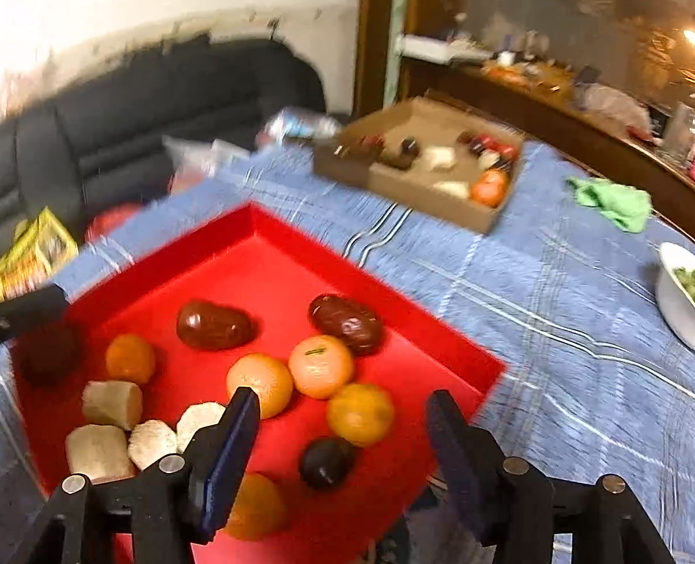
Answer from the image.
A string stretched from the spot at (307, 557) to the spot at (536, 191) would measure 48.9cm.
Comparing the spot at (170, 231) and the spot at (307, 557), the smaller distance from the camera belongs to the spot at (307, 557).
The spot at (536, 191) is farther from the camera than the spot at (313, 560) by 30.4cm.
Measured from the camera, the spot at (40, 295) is 11.2cm away.
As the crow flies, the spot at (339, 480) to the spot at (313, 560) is 4.4cm.
